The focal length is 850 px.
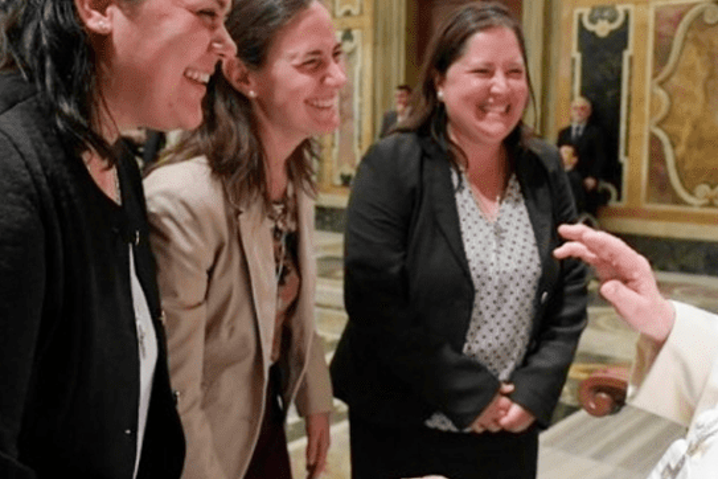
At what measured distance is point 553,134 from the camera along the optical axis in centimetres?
870

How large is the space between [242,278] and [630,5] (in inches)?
286

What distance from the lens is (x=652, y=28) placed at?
309 inches

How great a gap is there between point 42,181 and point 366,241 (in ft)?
3.82

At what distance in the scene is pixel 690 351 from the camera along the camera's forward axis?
1671mm

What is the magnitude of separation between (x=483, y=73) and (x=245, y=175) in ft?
2.44

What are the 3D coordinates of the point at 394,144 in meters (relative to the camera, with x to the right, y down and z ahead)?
(0.10, -0.24, 2.19)

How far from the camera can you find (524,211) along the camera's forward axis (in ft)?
7.33

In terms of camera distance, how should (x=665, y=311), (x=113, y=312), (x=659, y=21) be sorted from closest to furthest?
1. (x=113, y=312)
2. (x=665, y=311)
3. (x=659, y=21)

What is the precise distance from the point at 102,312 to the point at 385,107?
30.3 ft

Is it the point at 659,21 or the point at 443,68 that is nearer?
the point at 443,68

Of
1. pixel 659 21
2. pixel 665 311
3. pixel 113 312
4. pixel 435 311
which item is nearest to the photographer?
pixel 113 312

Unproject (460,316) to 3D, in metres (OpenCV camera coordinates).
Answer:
(0.26, 0.19, 2.12)

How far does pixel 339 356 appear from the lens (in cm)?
228

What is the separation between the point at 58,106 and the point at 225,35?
318 millimetres

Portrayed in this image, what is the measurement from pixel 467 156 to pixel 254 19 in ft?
2.20

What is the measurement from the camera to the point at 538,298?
7.26 ft

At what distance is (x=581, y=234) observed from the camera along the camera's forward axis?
5.83 ft

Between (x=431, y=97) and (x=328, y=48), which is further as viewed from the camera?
(x=431, y=97)

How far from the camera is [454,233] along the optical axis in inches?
83.2

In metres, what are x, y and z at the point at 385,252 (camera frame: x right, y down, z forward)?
(0.07, 0.03, 2.13)

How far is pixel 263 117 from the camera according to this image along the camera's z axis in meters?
1.85

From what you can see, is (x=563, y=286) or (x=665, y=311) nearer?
(x=665, y=311)
